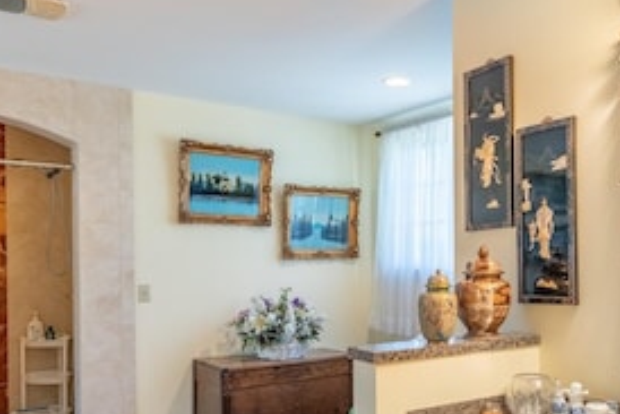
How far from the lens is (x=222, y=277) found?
15.6 feet

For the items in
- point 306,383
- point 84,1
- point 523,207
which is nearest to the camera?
point 523,207

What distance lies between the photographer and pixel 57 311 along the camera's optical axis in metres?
5.51

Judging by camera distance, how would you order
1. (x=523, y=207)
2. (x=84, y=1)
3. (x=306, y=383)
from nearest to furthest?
(x=523, y=207) < (x=84, y=1) < (x=306, y=383)

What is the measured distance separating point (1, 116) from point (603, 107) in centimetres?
344

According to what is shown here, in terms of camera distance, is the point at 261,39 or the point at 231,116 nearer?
the point at 261,39

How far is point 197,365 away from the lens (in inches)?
177

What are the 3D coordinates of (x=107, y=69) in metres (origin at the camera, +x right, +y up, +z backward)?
(-1.09, 0.75, -4.12)

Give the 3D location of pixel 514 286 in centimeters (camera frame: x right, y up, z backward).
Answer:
(74, -28, -222)

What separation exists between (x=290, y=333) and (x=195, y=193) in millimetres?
1145

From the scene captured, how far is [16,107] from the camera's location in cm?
421

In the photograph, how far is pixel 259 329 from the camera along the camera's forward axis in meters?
4.53

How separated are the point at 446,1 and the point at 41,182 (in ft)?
12.6

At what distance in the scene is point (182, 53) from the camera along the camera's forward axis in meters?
3.75

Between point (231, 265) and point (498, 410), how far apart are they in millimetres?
3052

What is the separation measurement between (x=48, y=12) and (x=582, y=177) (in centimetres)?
239

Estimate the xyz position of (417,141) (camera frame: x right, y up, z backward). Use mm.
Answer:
(774, 449, -4568)

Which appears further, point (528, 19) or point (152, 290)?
point (152, 290)

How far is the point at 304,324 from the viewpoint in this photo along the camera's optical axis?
461cm

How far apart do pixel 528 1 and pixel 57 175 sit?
13.2 feet

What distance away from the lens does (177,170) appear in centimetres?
465

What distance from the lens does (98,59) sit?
396 cm

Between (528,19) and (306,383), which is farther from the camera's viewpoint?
(306,383)
